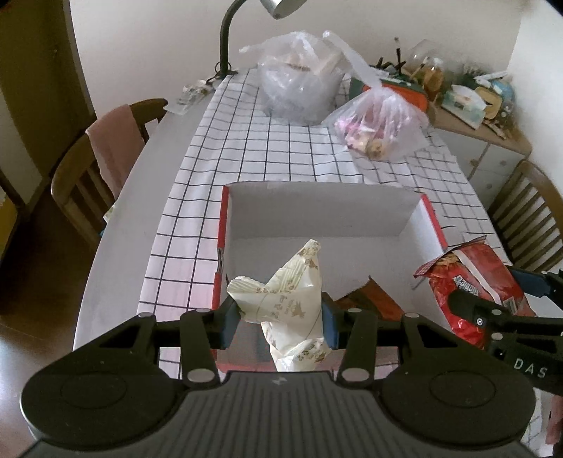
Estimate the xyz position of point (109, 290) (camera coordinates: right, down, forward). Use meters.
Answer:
(-0.254, 0.085, 0.333)

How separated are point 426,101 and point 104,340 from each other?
0.71m

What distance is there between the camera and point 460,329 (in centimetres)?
15.0

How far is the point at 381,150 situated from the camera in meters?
0.53

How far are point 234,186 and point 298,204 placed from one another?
3.54 inches

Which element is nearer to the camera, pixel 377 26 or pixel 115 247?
pixel 115 247

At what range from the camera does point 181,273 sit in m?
0.36

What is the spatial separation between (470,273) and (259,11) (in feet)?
3.05

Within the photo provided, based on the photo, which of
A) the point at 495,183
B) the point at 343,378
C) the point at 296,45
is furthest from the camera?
the point at 495,183

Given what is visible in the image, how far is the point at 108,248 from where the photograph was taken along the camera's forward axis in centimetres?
37.5

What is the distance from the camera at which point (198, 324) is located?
0.289 feet

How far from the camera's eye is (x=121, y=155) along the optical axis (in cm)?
64.5

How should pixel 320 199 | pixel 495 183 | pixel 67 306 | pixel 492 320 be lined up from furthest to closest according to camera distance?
pixel 67 306, pixel 495 183, pixel 320 199, pixel 492 320

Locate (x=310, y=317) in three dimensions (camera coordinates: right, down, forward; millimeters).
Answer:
(17, 45, 136)

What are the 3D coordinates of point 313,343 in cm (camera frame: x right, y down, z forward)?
(1.9, 6.0, 13.6)

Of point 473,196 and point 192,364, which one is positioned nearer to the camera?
point 192,364

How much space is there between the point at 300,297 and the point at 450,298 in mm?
116

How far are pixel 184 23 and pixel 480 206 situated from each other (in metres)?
1.05

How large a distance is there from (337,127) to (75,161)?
2.170 feet

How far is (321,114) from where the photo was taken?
58.8cm

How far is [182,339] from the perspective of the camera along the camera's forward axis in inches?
3.05

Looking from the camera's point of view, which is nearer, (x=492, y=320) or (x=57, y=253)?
(x=492, y=320)

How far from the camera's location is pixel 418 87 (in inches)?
20.34
